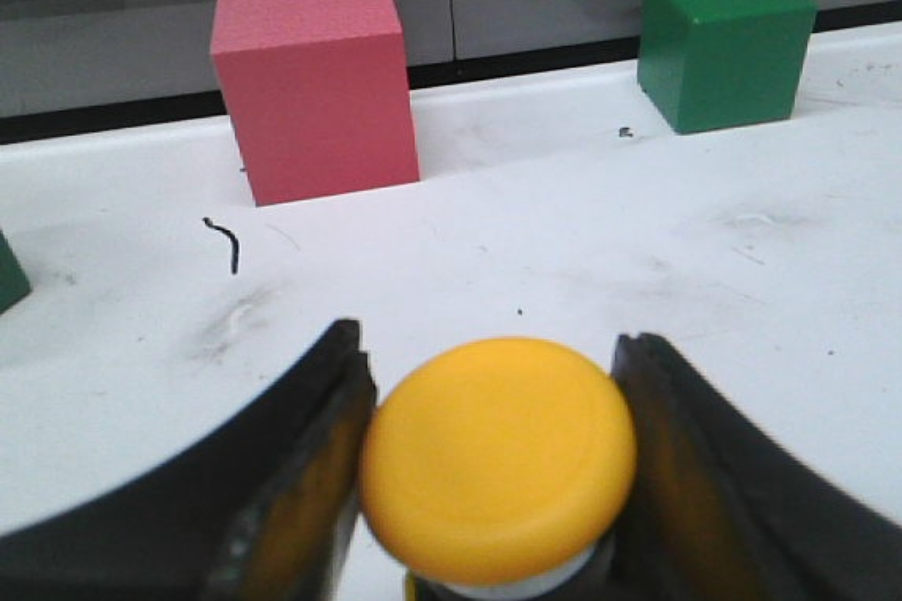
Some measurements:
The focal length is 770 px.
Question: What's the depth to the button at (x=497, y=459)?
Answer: Approximately 97 millimetres.

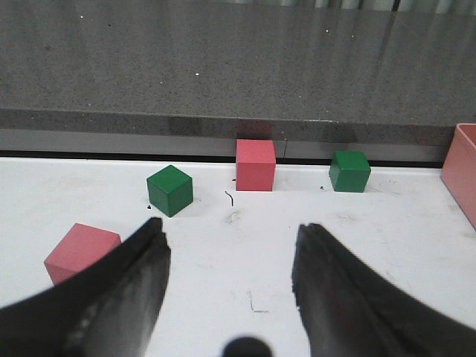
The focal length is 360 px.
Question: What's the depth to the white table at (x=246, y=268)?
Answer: Approximately 477 millimetres.

